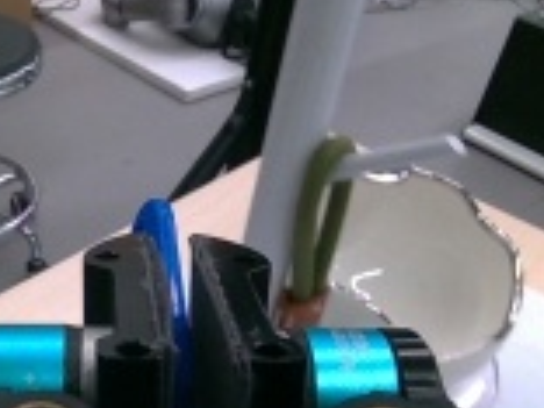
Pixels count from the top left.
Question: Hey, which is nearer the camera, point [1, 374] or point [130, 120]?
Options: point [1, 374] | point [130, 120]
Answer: point [1, 374]

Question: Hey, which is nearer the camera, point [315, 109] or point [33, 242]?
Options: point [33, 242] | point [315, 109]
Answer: point [315, 109]

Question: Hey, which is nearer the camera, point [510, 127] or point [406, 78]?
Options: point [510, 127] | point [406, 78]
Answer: point [510, 127]

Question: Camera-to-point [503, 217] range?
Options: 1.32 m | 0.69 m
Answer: 0.69 m

